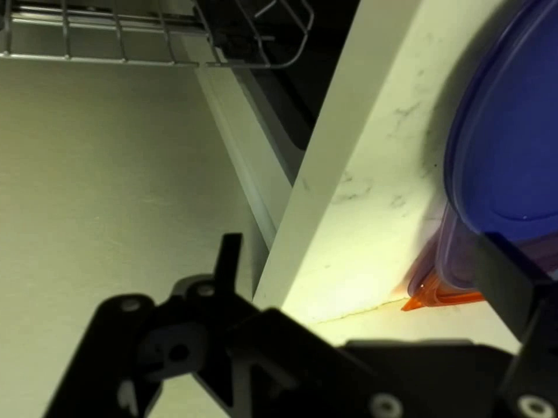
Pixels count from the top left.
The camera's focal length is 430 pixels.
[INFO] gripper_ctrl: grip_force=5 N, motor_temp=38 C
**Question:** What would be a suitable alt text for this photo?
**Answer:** A robot gripper's view of a pale, marbled surface holding colourful plastic items, with a metal rack nearby.

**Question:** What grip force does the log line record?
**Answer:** The log line records a grip force of 5 N.

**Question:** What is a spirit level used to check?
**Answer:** A spirit level is used to check whether a surface is perfectly horizontal or vertical.

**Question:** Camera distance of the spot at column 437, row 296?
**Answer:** Close to 34.3 cm.

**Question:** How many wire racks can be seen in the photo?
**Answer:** There is one wire rack.

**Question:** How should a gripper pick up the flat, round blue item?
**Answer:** Pinch it by its rim

